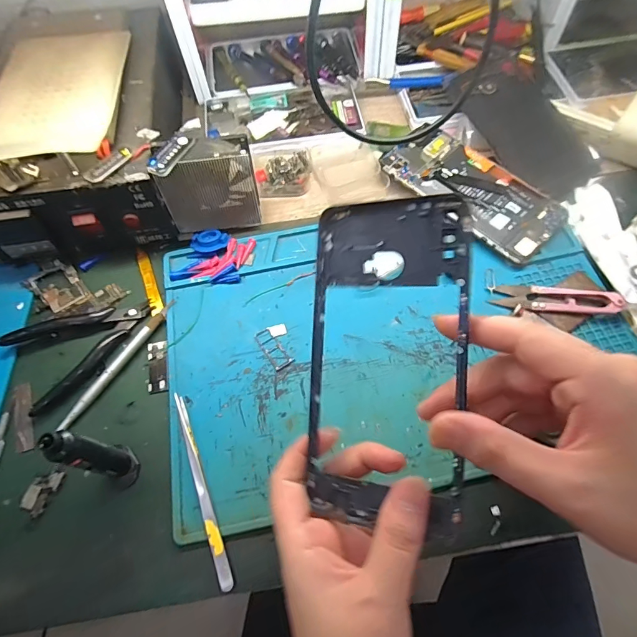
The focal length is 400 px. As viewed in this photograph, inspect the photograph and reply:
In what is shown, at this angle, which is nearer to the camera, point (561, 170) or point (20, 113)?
point (20, 113)

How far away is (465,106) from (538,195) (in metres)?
0.127

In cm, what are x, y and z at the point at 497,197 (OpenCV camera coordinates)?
(16.9, -11.4, 38.0)

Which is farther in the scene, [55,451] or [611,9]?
[611,9]

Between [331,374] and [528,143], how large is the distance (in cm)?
31.0

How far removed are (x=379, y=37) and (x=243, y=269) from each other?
1.014ft

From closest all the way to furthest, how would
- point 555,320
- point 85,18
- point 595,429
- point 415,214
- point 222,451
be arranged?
point 595,429 → point 415,214 → point 222,451 → point 555,320 → point 85,18

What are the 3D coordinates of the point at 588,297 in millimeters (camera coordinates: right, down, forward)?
(226, -18, 337)

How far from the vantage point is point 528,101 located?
416 millimetres

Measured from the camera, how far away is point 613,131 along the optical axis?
38.8 cm

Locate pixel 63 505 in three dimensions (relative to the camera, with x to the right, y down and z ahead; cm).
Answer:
(-18.3, 13.4, 28.8)

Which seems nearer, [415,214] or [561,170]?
[415,214]

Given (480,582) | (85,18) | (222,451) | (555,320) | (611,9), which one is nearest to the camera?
(222,451)

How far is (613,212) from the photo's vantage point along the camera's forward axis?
37.7 cm

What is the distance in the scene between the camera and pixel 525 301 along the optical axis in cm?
34.0

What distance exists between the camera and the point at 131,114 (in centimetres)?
34.6

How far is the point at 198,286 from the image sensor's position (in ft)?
1.201

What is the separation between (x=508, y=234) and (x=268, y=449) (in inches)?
11.01

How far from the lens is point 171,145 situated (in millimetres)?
320

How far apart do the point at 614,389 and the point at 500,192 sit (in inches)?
10.79

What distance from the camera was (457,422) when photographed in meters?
0.184

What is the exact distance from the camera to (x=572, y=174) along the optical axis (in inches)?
15.60

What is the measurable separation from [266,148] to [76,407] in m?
0.313
